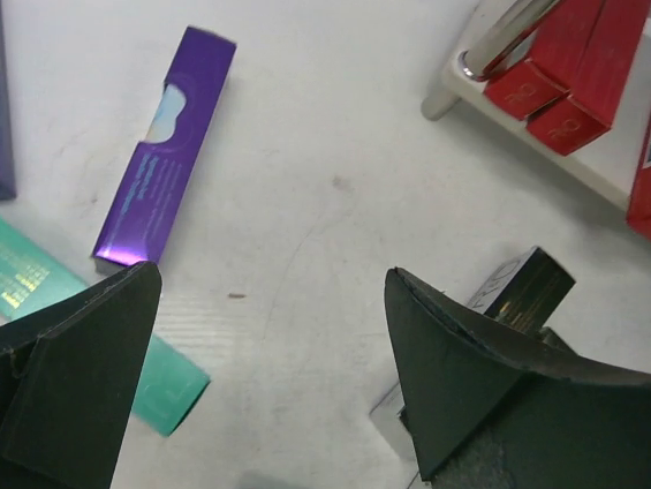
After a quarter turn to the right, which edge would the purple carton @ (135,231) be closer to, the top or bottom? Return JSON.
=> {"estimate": "top"}
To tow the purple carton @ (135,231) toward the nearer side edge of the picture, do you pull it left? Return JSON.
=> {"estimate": "yes"}
